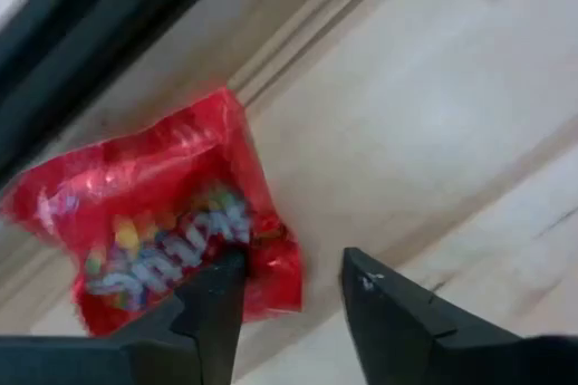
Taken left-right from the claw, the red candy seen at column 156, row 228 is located 0.039 m to the left.
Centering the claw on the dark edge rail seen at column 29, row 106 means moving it 0.074 m to the left and 0.047 m up.
